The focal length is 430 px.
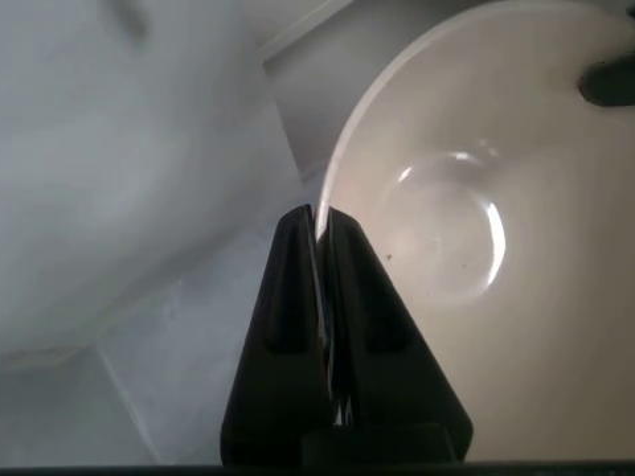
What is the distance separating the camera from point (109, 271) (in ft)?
1.347

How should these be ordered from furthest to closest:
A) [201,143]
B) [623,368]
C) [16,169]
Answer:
[201,143]
[16,169]
[623,368]

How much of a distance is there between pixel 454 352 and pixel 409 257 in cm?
4.1

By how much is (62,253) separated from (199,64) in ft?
0.613

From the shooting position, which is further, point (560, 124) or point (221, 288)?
point (221, 288)

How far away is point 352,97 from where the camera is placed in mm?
576

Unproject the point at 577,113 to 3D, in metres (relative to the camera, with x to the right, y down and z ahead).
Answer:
(0.092, -0.044, 0.160)

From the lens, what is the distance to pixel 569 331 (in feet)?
0.554

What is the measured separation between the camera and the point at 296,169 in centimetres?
54.6

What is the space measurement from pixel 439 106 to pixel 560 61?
38 mm

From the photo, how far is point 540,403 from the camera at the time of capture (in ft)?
0.521

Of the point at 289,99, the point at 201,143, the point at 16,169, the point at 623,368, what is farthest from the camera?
the point at 289,99

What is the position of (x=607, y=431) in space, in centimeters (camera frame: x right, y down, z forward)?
(9.1, 6.1, 14.1)

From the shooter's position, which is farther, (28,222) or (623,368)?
(28,222)

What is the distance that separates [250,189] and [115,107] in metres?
0.253

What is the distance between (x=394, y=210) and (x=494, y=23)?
0.236 ft

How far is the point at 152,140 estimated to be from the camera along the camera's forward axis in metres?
0.283

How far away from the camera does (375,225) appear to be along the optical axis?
0.170 m

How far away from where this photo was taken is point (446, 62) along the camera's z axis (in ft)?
0.453

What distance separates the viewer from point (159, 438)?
633mm

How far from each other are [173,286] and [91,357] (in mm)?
170

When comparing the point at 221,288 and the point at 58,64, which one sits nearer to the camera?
the point at 58,64

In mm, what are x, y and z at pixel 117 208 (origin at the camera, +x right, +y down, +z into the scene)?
(-155, -23, 324)
